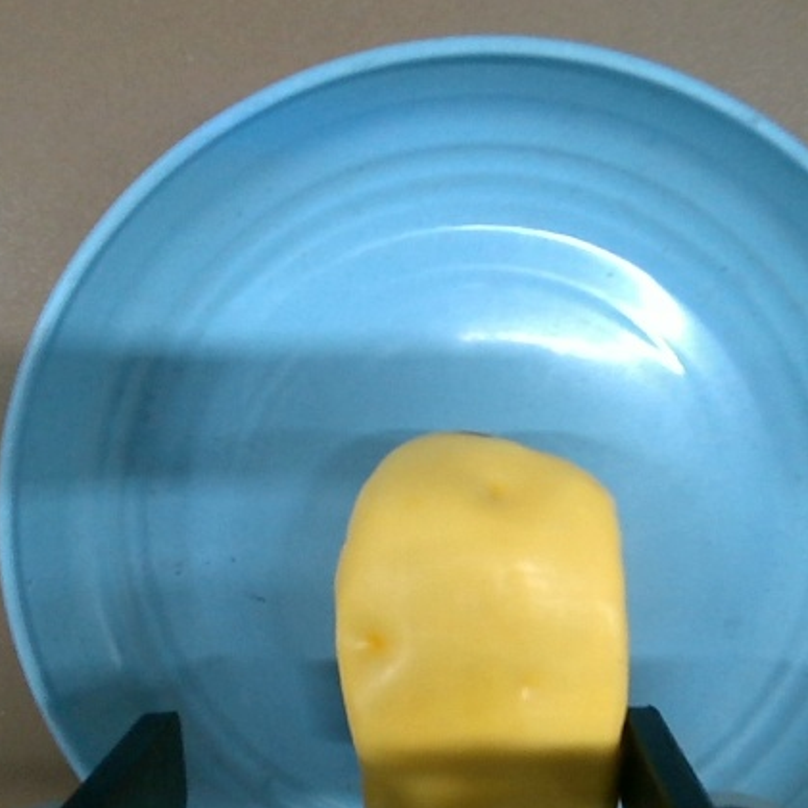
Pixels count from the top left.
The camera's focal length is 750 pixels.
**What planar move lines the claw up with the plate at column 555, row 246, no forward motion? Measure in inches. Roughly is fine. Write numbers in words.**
Right: one inch and up: four inches.

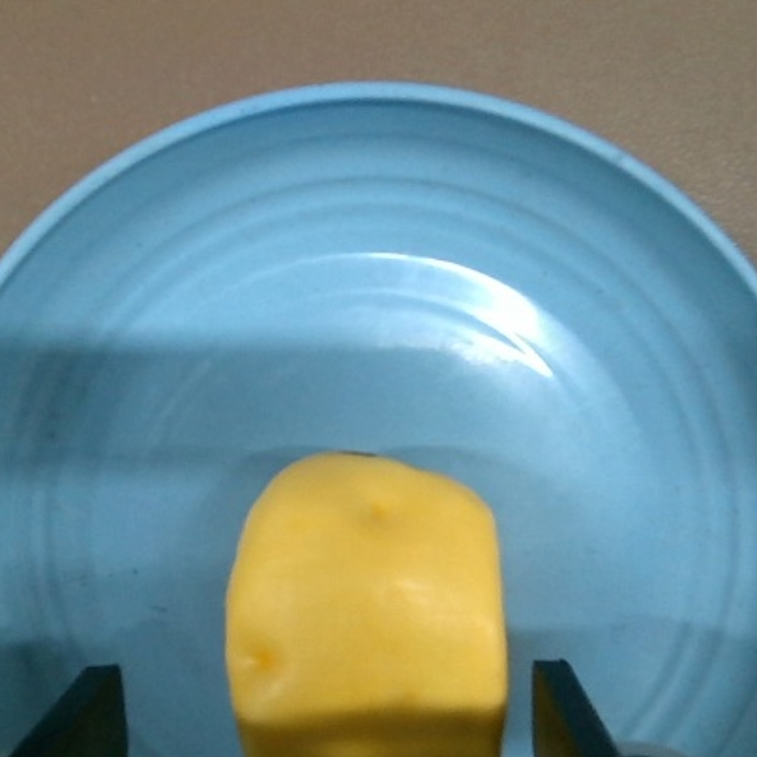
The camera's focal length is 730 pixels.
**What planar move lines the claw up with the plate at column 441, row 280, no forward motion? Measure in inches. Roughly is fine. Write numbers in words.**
Right: one inch and up: four inches.

